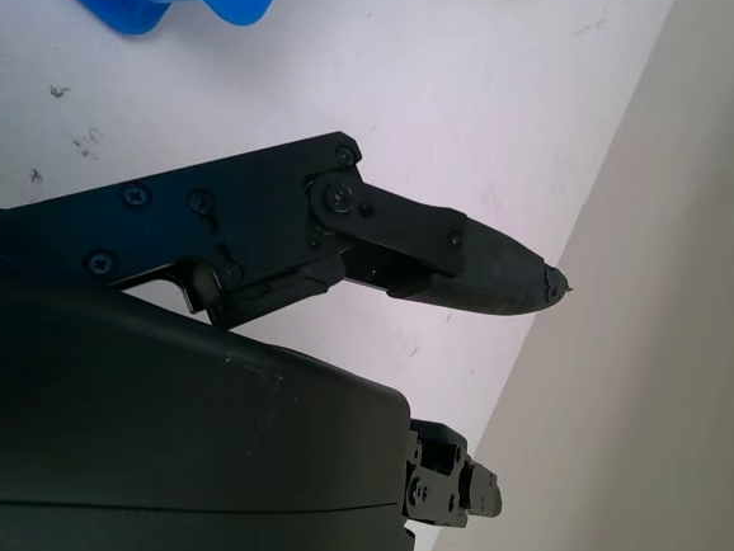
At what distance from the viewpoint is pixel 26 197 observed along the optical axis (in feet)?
0.565

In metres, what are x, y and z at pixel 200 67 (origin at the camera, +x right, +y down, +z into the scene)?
(-0.071, -0.088, 0.211)

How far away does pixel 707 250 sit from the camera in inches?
21.91

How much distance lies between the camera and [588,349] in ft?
1.832

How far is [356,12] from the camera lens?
0.273m

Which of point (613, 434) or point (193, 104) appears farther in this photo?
point (613, 434)

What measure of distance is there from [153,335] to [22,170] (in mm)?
151

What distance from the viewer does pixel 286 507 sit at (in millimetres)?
70

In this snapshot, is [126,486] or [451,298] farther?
[451,298]

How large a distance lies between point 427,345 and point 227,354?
0.341 meters

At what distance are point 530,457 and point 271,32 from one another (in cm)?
49.1

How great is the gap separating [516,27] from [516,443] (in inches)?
16.48

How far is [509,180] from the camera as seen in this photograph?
450mm

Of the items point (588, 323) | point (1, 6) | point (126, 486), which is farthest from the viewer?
point (588, 323)

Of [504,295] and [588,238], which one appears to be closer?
[504,295]

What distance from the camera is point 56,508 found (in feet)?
0.165

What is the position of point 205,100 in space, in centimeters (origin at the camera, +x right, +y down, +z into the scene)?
(-7.0, -7.6, 21.6)

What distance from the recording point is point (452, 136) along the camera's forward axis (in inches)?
14.47

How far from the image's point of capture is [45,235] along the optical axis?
63mm

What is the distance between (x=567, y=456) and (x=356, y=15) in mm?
476

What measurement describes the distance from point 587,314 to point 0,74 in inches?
22.31

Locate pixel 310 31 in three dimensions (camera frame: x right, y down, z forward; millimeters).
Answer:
(-29, -124, 251)

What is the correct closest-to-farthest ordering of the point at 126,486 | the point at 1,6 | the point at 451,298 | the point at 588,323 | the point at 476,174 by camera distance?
the point at 126,486
the point at 451,298
the point at 1,6
the point at 476,174
the point at 588,323
